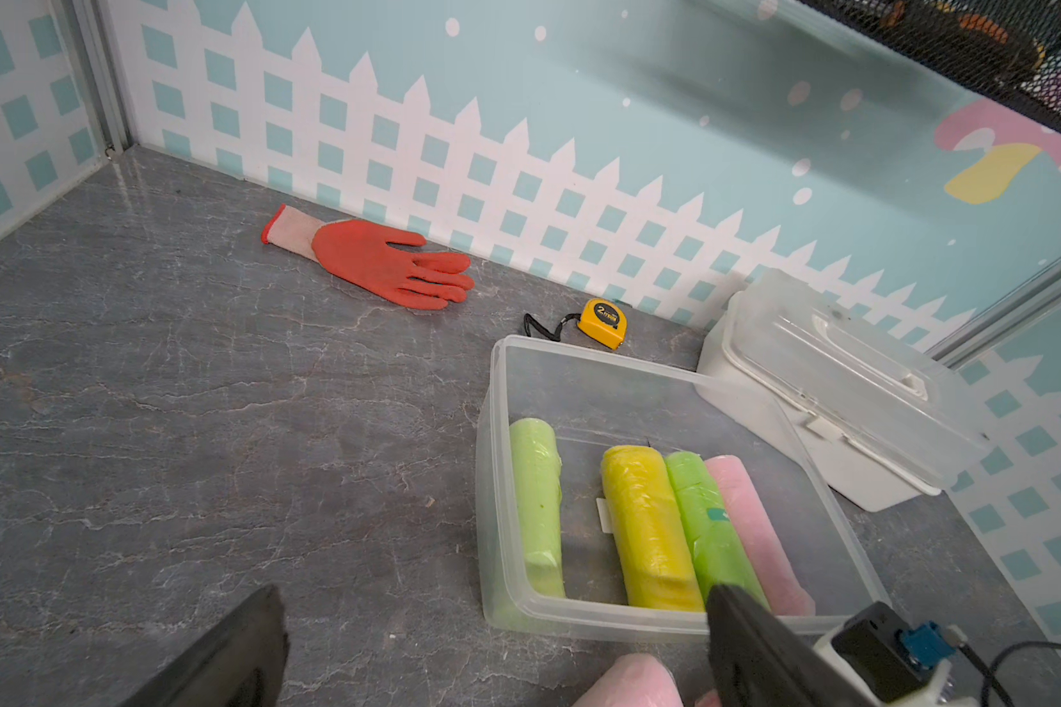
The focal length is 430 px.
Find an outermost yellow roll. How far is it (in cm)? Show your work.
Location: (649, 537)
Edge pixels: (615, 540), (681, 523)
Size in the image = sqrt((681 - 615)^2 + (540 - 523)^2) = 68 px
Real size ≈ 5.2 cm
Depth = focal length * real size / size in the image = 430 * 5.2 / 68 = 32.9 cm
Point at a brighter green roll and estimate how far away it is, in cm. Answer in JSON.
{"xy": [722, 564], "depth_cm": 33.5}
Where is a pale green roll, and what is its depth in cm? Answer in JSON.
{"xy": [534, 443], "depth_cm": 34.3}
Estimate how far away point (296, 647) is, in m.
0.258
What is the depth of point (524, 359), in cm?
35.7
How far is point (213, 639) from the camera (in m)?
0.077
